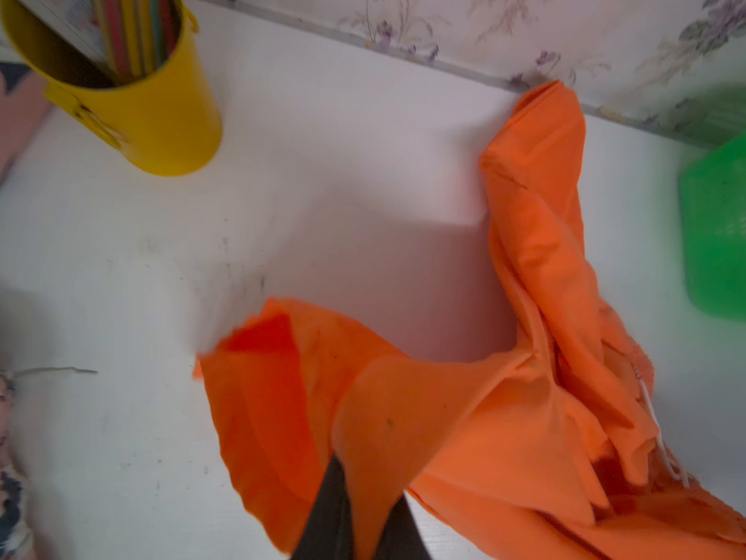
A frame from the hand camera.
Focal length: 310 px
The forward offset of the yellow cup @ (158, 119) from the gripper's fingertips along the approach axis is 17.7 cm.
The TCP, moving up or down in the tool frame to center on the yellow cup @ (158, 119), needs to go 8.1 cm up.
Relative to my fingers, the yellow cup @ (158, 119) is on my left.
